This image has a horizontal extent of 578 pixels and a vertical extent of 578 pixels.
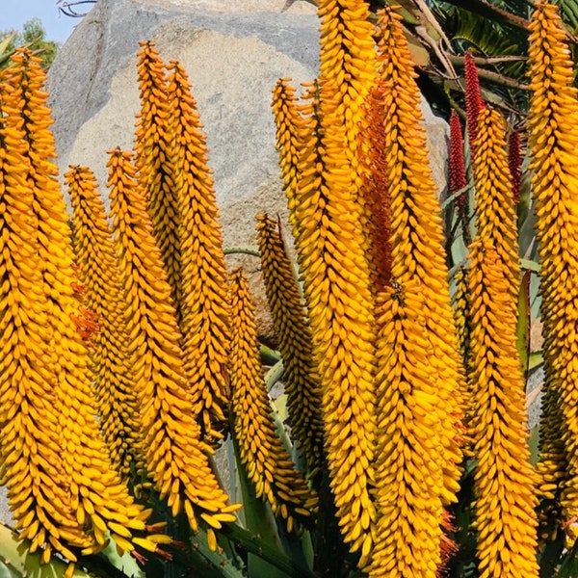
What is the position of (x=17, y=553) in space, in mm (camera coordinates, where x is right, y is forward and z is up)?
(-380, 1645, -370)

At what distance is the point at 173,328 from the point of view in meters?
1.74

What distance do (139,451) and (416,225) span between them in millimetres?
716

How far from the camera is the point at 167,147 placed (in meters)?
2.00

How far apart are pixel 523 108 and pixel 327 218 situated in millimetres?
5366

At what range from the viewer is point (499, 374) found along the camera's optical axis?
1.74m

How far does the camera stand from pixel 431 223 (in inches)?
67.8

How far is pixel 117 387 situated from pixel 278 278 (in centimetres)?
35

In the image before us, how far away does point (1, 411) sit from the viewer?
1.57m

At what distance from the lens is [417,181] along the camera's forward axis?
67.4 inches

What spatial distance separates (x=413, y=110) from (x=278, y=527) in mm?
788

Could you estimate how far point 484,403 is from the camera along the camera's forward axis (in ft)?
5.67

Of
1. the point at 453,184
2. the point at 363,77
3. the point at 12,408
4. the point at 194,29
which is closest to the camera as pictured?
the point at 12,408

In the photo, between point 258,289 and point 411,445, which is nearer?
point 411,445

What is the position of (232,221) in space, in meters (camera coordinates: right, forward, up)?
(-0.20, 4.11, 0.24)

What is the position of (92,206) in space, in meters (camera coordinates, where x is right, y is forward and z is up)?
(-0.33, 1.97, 0.14)

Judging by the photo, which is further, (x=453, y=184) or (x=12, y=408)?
(x=453, y=184)

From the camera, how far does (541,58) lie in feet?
6.28

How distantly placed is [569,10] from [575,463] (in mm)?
5322

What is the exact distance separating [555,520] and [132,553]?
75cm

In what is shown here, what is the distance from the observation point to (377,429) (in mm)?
1652

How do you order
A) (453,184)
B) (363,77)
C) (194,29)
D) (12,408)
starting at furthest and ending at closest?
(194,29), (453,184), (363,77), (12,408)

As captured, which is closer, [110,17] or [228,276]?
[228,276]
